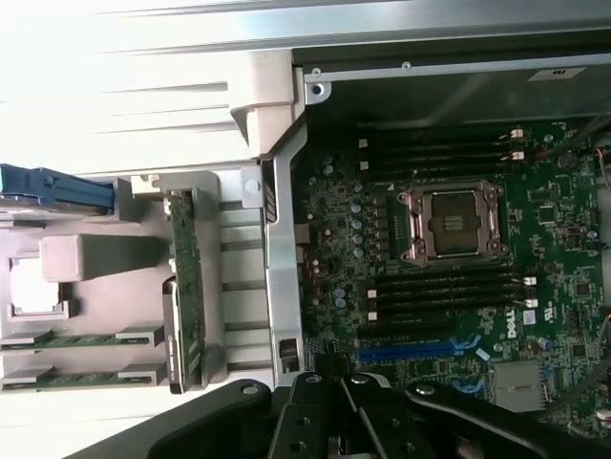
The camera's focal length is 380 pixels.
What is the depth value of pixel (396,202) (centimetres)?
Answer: 35.5
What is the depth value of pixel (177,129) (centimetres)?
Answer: 37.2
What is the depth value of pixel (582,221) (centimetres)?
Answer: 35.8
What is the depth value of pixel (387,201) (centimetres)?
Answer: 35.5
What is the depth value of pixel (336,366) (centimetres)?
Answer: 12.5
